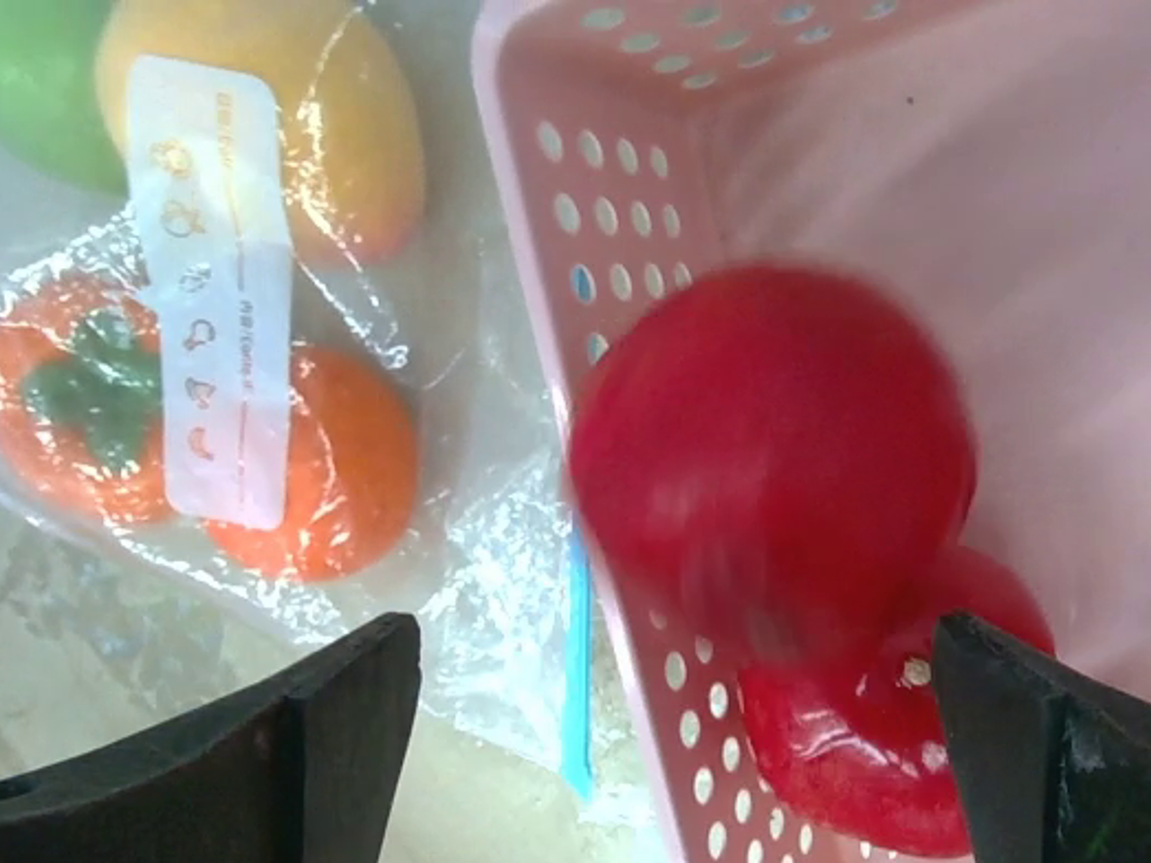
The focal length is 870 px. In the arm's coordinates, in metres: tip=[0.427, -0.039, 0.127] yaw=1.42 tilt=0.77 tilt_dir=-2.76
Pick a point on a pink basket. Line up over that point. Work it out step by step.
Pink basket: at (1110, 186)
Spot straight below the gripper: (846, 510)
Offset right in the picture ≈ 0.059 m
Offset up in the picture ≈ 0.083 m
Picture right, in the arm's axes = (cos(yaw), sin(yaw)) = (cos(1.42), sin(1.42)) = (0.150, 0.989)
Picture up, in the arm's axes = (-sin(yaw), cos(yaw)) = (-0.989, 0.150)
Move = offset right * picture right + offset up * picture up = 0.059 * (0.150, 0.989) + 0.083 * (-0.989, 0.150) = (-0.073, 0.071) m
New position = tip + move = (0.427, -0.039) + (-0.073, 0.071) = (0.354, 0.032) m
Length of the move = sqrt((-0.073)^2 + 0.071^2) = 0.102 m
Lined up before the move (within 0.02 m)? 0.102 >= 0.02, so no
